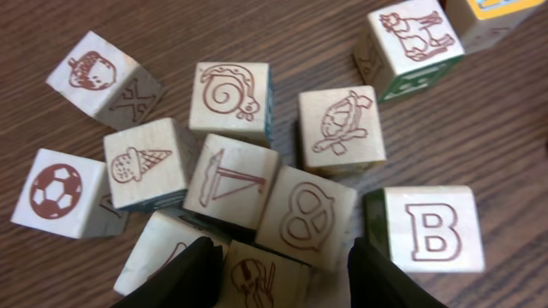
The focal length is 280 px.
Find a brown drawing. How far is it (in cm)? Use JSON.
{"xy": [257, 278], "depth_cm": 9.1}
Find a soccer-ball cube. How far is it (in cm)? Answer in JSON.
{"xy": [56, 193], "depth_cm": 10.7}
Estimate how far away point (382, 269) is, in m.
0.071
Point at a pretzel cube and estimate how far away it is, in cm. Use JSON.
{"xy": [306, 217], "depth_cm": 9.9}
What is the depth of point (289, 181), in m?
0.102
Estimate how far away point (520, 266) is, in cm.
11.7
